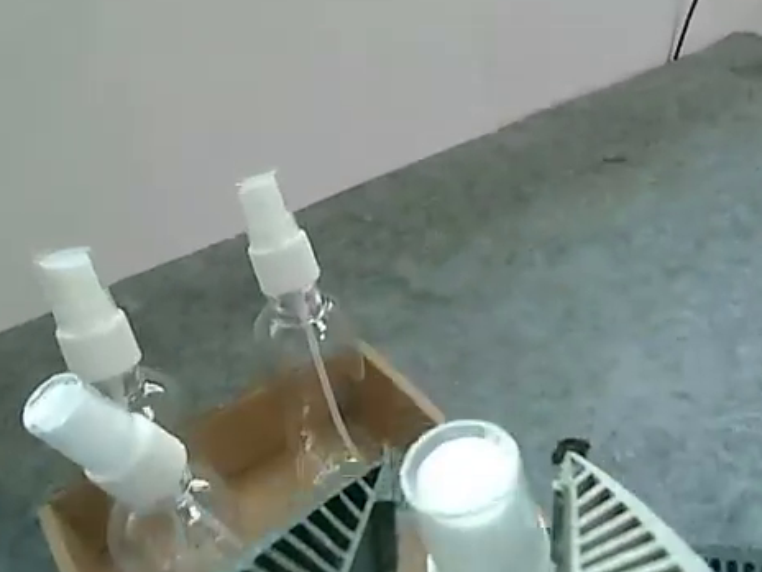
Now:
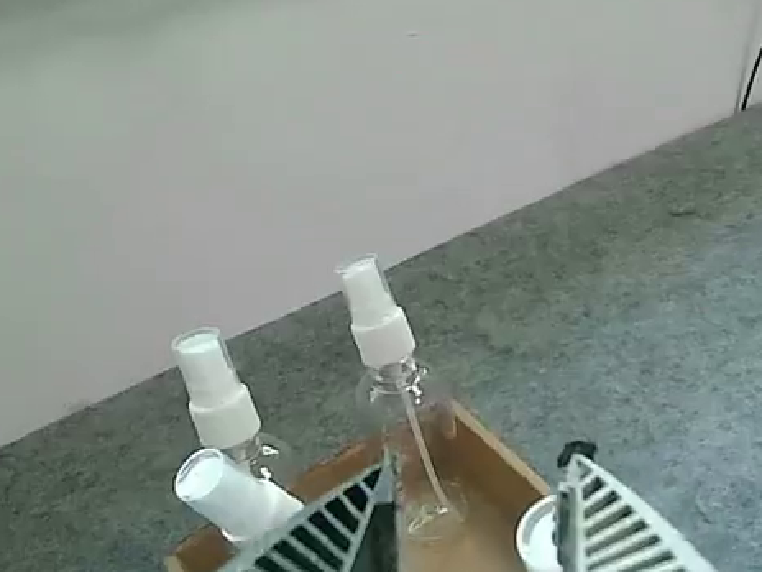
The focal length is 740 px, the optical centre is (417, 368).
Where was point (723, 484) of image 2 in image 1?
[639, 434]
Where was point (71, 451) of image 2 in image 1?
out of view
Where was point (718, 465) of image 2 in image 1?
[635, 416]
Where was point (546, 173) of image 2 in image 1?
[473, 113]
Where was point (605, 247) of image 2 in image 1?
[532, 192]
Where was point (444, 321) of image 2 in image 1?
[360, 263]
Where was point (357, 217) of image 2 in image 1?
[269, 148]
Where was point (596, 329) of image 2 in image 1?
[519, 275]
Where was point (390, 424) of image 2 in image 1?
[291, 363]
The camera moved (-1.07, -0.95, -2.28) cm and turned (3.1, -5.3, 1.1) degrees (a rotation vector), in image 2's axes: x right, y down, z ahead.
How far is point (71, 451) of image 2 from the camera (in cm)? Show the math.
Same point in image 1: out of view, so can't triangulate
Depth by eye ≈ 45.3 cm
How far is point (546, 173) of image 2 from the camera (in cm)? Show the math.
Same point in image 1: (473, 113)
Lens distortion: small
With the camera's turn undone = (473, 113) rotated by (-3.1, 5.3, -1.1) degrees = (536, 153)
Disparity in y = 153 - 173 = -20 px
Pixels from centre = 153 - 368 = -215 px
Depth = (focal length × move down - pixels from centre × move ahead) / disparity = (740 × (-0.95) - (-215) × (-2.28)) / (-20) = (-703 - 490.2) / (-20) = -1193.2 / (-20) = 59.7 cm
